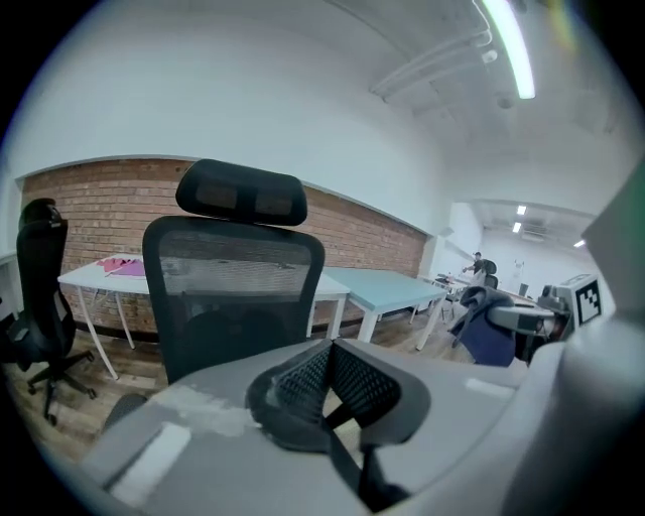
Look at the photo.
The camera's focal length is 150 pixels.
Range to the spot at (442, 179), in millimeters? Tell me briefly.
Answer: The distance from the camera to the spot at (442, 179) is 2007 millimeters.
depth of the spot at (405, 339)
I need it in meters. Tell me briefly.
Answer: The spot at (405, 339) lies at roughly 1.636 meters from the camera.
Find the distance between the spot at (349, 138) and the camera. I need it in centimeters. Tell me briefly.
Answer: The spot at (349, 138) is at a depth of 109.7 centimeters.
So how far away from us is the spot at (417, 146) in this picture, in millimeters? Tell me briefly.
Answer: In camera coordinates, the spot at (417, 146) has a depth of 1549 millimeters.
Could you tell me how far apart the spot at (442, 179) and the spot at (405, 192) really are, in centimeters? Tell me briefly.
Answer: The distance separating the spot at (442, 179) and the spot at (405, 192) is roughly 124.6 centimeters.
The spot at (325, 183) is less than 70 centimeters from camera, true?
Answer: no
